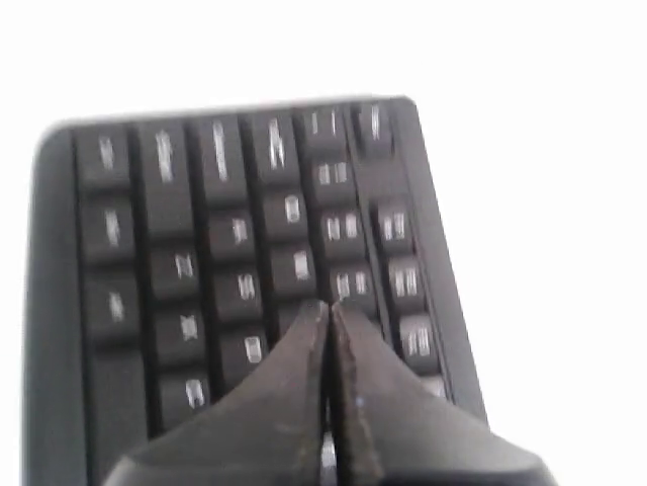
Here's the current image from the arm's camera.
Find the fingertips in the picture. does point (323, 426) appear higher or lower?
In the picture, point (323, 426) appears lower than the fingertips.

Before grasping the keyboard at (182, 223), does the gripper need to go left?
yes

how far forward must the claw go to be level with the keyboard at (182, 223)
55 millimetres ahead.

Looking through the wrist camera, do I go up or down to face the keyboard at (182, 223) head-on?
Direction: up.

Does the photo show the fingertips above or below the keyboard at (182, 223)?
In the photo, the fingertips are below the keyboard at (182, 223).

